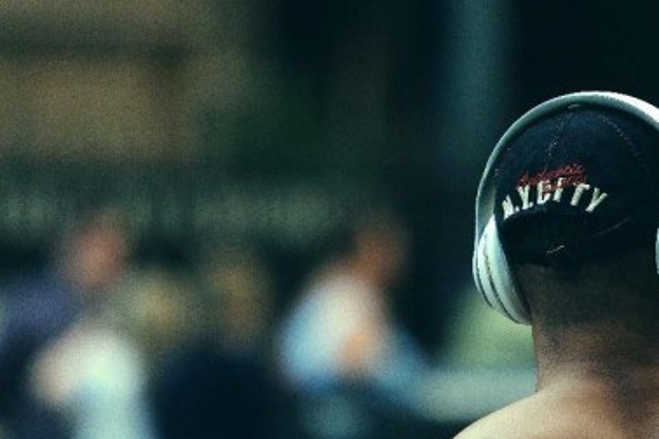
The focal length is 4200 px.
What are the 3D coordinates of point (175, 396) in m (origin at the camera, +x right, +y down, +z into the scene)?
(-0.64, 0.74, 17.55)

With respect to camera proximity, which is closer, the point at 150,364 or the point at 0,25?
the point at 150,364

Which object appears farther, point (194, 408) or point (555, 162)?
point (194, 408)

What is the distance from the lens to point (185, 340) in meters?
18.5

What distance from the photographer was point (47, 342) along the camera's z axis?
1726cm

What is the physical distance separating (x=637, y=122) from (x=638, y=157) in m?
0.07

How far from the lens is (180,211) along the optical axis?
72.3 ft

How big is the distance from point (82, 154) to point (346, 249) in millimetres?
11076

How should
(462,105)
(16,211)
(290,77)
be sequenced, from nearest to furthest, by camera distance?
(16,211) → (462,105) → (290,77)

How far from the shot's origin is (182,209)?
22.1 metres

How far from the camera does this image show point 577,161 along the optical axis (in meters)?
5.53

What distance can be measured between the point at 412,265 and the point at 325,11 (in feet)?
51.3

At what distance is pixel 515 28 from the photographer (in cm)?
3818

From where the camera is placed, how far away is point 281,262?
887 inches

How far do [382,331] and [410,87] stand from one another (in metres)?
19.6

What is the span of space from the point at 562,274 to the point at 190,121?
3087 centimetres

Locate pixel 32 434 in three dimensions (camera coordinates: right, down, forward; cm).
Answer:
(-121, 88, 1721)

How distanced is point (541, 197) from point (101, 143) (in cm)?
3011

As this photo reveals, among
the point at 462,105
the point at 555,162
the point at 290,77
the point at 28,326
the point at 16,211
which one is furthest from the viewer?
the point at 290,77

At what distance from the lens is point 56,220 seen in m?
21.1

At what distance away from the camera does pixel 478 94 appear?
24789 mm

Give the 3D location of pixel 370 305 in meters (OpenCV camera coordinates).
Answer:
(0.20, 0.41, 20.07)
